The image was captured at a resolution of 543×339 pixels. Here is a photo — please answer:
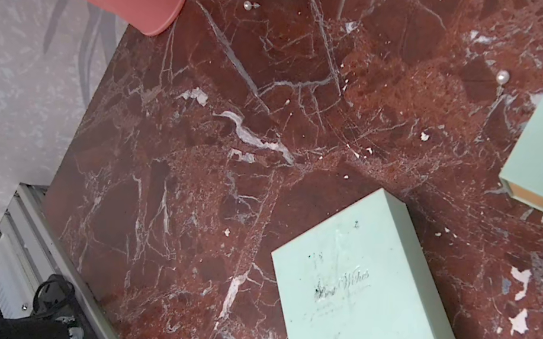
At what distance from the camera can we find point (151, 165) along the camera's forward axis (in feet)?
1.56

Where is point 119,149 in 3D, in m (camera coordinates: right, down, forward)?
(-0.173, -0.017, 0.532)

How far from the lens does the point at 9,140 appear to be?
26.41 inches

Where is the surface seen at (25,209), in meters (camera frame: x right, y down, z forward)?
(-0.338, 0.060, 0.654)

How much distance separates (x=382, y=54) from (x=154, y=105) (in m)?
0.29

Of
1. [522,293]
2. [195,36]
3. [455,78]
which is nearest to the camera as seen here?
[522,293]

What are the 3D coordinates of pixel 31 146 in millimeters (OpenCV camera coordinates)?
(-341, -25, 689)

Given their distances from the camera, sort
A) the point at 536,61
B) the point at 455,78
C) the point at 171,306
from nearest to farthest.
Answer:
1. the point at 536,61
2. the point at 455,78
3. the point at 171,306

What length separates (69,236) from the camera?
0.55 meters

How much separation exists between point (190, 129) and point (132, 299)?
170mm

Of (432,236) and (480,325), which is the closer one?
(480,325)

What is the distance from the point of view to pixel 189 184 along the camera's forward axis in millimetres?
421

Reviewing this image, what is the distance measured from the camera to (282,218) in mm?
327

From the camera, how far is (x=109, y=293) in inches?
18.00

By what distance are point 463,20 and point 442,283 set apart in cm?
17.2

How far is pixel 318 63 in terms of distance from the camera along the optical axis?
354 millimetres

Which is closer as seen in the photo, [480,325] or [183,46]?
[480,325]

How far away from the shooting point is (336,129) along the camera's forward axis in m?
0.32

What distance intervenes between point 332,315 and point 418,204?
8.8cm

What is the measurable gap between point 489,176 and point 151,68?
42.9 centimetres

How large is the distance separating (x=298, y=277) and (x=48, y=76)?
557 mm

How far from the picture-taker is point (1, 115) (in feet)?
2.15

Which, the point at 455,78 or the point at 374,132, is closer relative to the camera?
the point at 455,78
